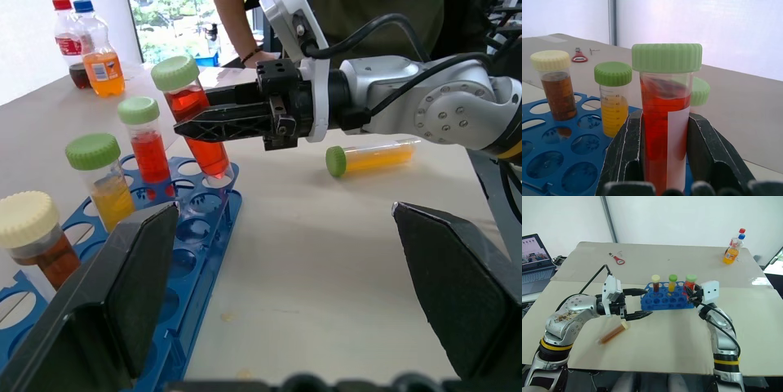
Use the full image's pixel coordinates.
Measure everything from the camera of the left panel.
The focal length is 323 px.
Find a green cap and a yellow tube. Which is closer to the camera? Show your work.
Green cap: pixel (139, 110), depth ≈ 23.1 cm
Yellow tube: pixel (371, 157), depth ≈ 39.0 cm
Compare the depths: 23.1 < 39.0
Closer: green cap
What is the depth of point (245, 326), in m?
0.249
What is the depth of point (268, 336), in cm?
24.2
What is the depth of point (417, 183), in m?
0.384
